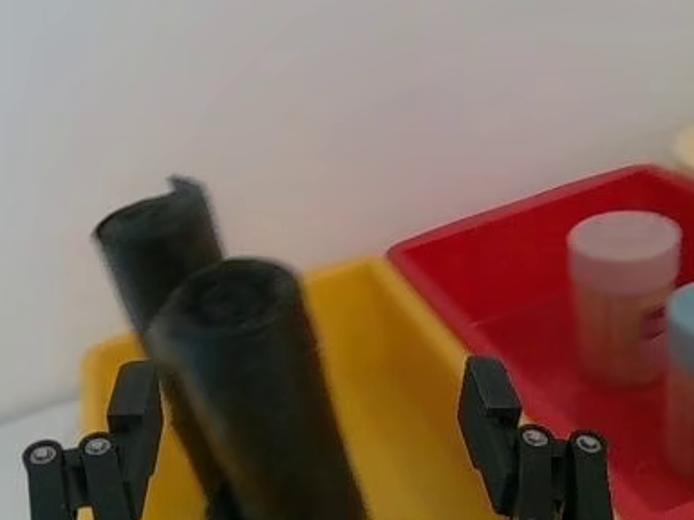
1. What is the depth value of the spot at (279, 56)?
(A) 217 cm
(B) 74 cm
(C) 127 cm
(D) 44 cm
(D) 44 cm
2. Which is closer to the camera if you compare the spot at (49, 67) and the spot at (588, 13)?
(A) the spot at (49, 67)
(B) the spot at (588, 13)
(A) the spot at (49, 67)
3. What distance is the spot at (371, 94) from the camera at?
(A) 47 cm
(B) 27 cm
(A) 47 cm
